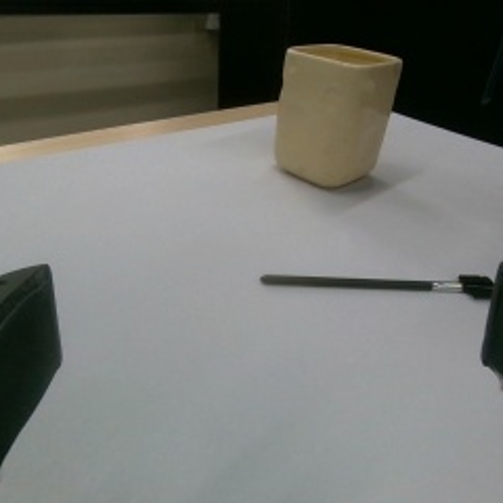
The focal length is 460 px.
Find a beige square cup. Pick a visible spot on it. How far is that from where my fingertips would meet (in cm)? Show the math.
Where the fingertips would meet: pixel (266, 278), depth ≈ 11.2 cm
Beige square cup: pixel (340, 78), depth ≈ 36.1 cm
Forward = object depth - fingertip depth = 36.1 - 11.2 = 24.9 cm
Right of the fingertips ≈ 8.3 cm
Down from the fingertips ≈ -14.4 cm
Straight-line distance = √(forward² + right² + down²) = √(24.9² + 8.3² + (-14.4)²) = 29.9 cm
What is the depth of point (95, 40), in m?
1.461
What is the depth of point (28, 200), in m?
0.358
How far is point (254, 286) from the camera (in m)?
0.289
